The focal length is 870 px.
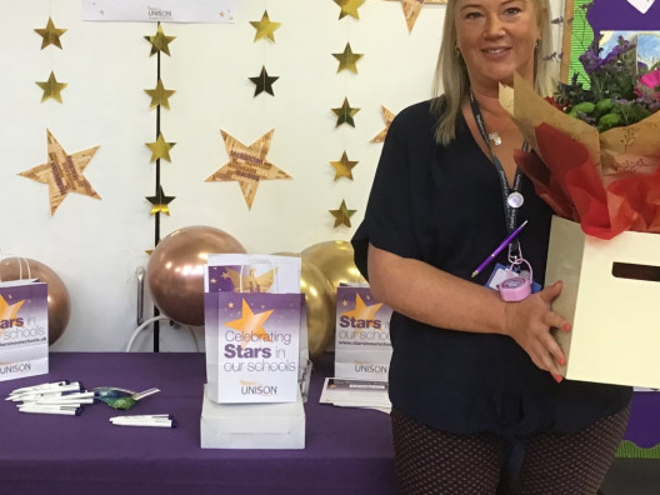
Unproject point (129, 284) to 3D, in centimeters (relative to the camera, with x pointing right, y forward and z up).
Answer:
(-58, 249, -11)

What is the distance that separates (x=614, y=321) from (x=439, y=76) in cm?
55

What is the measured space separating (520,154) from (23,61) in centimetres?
152

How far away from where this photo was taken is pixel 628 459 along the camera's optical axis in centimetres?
255

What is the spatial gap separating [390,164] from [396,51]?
1011mm

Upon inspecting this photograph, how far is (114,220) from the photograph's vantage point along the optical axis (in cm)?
245

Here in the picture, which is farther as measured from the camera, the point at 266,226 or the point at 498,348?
the point at 266,226

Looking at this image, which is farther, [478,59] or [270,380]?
[270,380]

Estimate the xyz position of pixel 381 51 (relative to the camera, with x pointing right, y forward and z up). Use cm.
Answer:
(14, 249, 55)

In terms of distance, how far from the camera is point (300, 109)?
2.48 metres

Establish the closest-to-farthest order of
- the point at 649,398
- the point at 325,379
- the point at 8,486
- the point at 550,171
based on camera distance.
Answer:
the point at 550,171, the point at 8,486, the point at 325,379, the point at 649,398

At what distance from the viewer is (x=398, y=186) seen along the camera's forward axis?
156 cm

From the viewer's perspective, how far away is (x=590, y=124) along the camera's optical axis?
1309mm

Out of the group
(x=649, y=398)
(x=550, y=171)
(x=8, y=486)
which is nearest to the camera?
(x=550, y=171)

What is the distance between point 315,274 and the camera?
7.35ft

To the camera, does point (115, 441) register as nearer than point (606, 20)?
Yes

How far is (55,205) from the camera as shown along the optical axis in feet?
7.92

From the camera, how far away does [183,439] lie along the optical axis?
6.01 feet

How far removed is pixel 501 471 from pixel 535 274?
354mm

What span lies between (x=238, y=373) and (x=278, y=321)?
137 mm

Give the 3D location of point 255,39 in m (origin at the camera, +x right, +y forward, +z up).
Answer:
(-0.21, 2.42, 0.58)

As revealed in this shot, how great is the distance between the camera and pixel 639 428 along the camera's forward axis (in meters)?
2.72

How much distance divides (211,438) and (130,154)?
0.97 m
